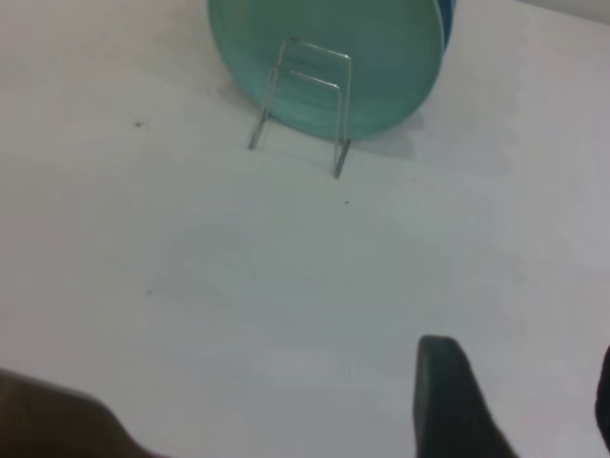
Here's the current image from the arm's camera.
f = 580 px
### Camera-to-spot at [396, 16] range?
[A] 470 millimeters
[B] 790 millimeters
[A]

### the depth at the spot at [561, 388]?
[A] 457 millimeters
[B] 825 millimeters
[A]

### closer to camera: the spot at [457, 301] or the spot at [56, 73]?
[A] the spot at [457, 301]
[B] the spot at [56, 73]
[A]

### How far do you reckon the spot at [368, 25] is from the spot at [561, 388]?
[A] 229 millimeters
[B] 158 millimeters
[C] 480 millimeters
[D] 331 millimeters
[D]

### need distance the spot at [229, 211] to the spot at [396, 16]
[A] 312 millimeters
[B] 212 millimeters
[B]

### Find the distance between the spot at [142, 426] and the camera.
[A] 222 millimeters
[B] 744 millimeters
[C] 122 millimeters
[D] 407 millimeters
[D]

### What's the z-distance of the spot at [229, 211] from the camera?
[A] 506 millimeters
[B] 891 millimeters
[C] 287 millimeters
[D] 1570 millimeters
[A]

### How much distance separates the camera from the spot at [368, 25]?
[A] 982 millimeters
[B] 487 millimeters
[B]

